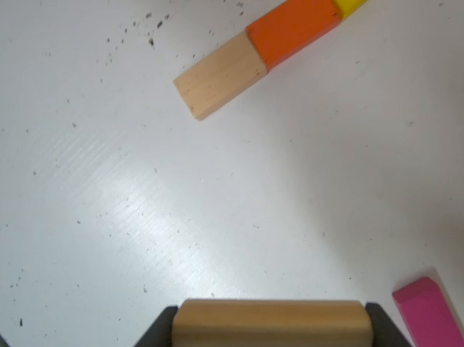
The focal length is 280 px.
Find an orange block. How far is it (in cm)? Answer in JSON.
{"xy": [280, 33], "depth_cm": 19.9}
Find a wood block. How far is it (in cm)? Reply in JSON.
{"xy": [224, 74], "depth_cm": 19.6}
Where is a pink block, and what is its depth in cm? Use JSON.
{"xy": [427, 316], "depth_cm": 19.1}
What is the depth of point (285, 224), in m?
0.206
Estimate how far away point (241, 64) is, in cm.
19.7
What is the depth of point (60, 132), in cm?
20.6
